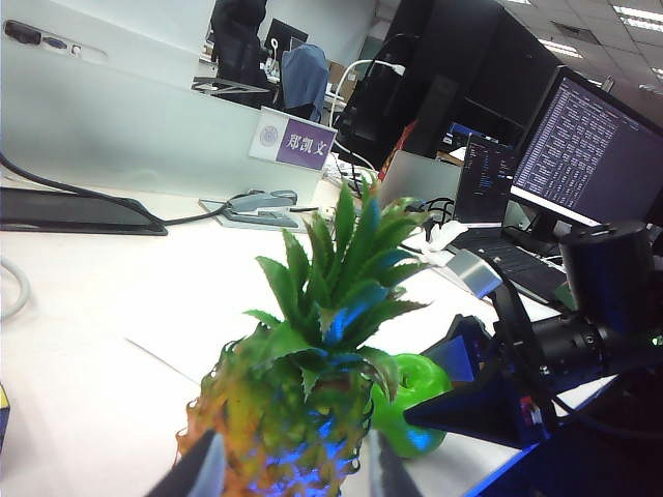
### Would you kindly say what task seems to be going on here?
A robot arm handling fruit on a desk

### I need to know which is nearer the camera, the pineapple near [291, 413] or pixel [160, 129].
The pineapple near [291, 413]

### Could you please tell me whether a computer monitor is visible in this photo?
Yes, on the right.

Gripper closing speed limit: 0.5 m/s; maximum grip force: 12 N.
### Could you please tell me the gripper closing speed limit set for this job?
0.5 m/s

### Pixel [398, 126] — depth?
122.0 centimeters

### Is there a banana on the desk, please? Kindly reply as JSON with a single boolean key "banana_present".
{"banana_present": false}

